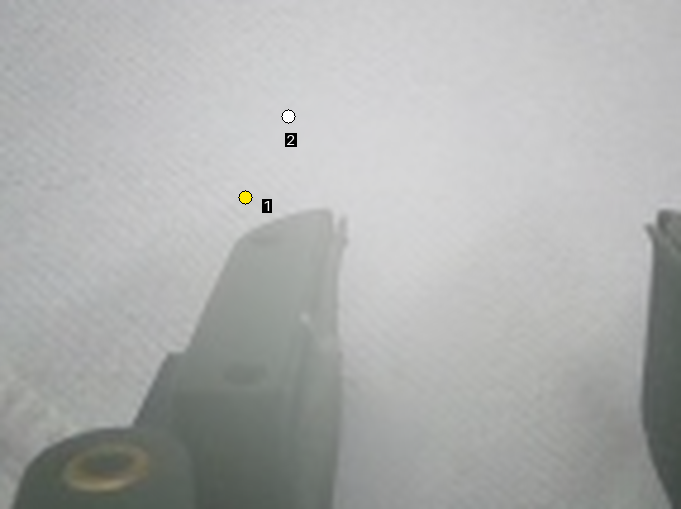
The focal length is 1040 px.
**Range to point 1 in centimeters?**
11.0

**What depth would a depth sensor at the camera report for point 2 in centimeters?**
12.0

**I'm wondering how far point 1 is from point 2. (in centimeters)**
1.4

